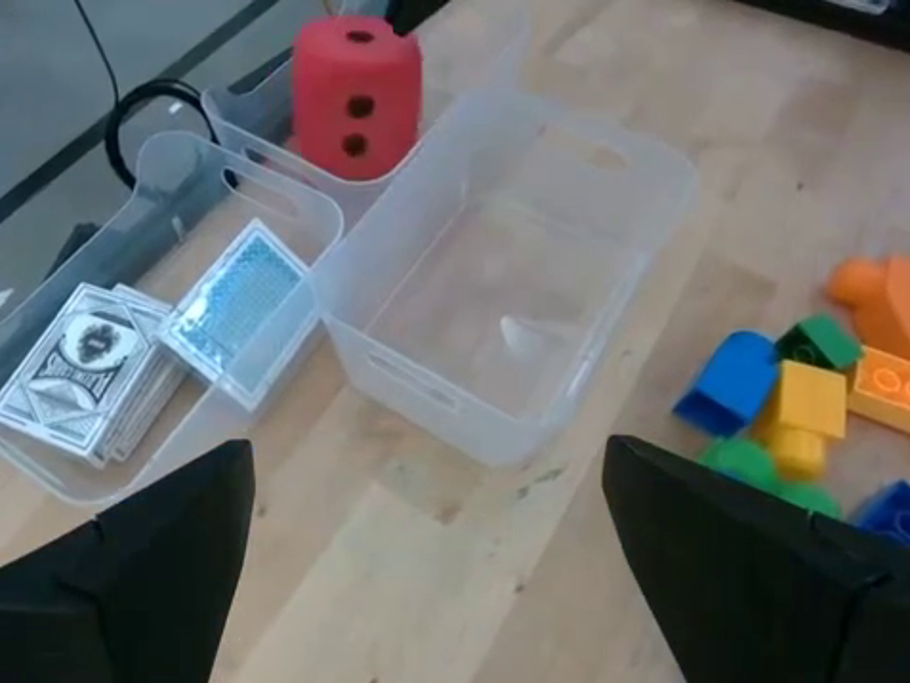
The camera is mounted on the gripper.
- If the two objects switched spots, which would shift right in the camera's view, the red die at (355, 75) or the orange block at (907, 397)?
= the red die
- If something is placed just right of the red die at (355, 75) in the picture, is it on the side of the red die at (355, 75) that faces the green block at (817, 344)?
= yes
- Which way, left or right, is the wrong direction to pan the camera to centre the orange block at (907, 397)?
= left
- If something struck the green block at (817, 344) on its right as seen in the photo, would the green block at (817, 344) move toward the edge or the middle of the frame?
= the middle
